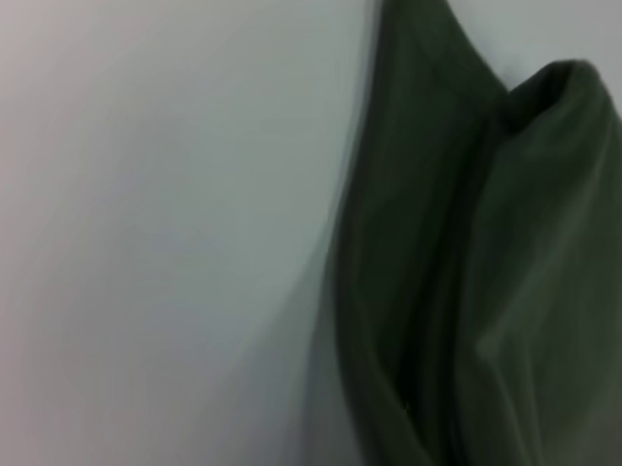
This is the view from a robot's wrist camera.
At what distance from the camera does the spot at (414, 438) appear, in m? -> 0.195 meters
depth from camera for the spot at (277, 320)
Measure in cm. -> 18.1 centimeters
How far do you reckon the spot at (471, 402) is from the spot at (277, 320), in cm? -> 5.5 centimeters
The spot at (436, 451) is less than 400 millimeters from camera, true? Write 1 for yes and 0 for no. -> 1
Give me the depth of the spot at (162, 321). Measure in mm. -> 155 millimeters
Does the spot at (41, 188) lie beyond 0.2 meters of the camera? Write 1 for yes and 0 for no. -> 0
